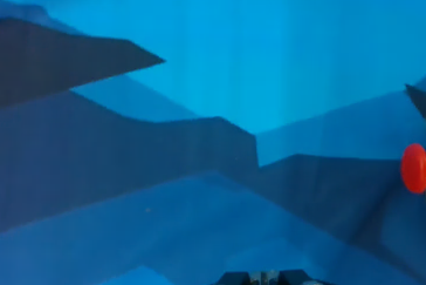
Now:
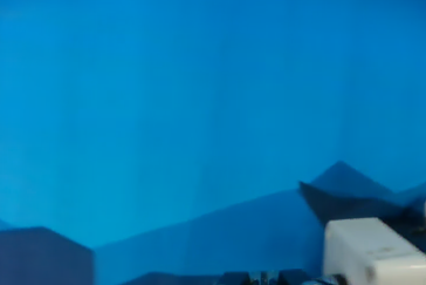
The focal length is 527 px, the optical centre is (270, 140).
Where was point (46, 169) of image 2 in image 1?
[222, 73]
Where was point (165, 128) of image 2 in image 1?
[306, 42]
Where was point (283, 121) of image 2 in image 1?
[393, 36]
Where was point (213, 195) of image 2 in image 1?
[341, 94]
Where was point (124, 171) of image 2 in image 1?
[276, 75]
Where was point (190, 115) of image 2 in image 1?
[323, 32]
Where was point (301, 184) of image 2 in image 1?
[407, 86]
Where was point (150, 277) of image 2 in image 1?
[296, 157]
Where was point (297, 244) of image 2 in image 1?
[405, 134]
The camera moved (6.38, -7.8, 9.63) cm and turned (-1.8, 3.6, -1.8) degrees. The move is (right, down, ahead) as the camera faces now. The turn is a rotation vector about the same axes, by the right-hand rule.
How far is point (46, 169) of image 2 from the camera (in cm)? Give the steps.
In image 1: (222, 73)
Lens distortion: small
Without the rotation = (222, 73) rotated by (1.8, -3.6, 1.8) degrees = (191, 54)
Parallax in x = 191 - 46 = 145 px
Pixels from centre = 191 - 270 = -79 px
Depth = (focal length × move right - pixels from centre × move ahead) / parallax = (527 × 6.38 - (-79) × 9.63) / 145 = (3362.26 - (-760.77)) / 145 = 4123.03 / 145 = 28.4 cm
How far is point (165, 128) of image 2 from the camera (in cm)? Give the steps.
In image 1: (306, 42)
Lens distortion: small
Without the rotation = (306, 42) rotated by (1.8, -3.6, 1.8) degrees = (276, 26)
Parallax in x = 276 - 165 = 111 px
Pixels from centre = 276 - 270 = 6 px
Depth = (focal length × move right - pixels from centre × move ahead) / parallax = (527 × 6.38 - 6 × 9.63) / 111 = (3362.26 - 57.78) / 111 = 3304.48 / 111 = 29.8 cm
